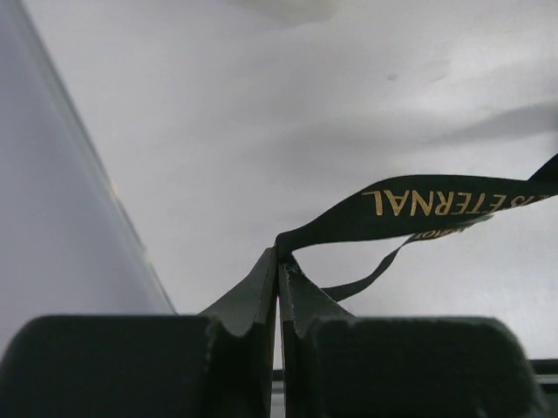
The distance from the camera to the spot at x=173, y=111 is 30.8 centimetres.
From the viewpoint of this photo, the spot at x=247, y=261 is 34.9 centimetres away.
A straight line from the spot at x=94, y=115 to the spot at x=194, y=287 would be 20.6 centimetres long.
